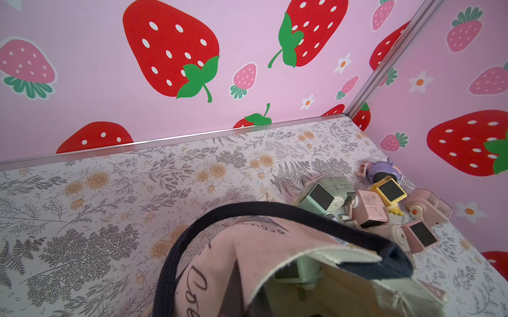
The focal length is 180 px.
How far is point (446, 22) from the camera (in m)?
0.490
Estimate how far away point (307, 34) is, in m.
0.432
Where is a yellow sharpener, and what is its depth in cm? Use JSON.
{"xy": [387, 188], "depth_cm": 43.7}
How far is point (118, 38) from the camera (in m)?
0.297
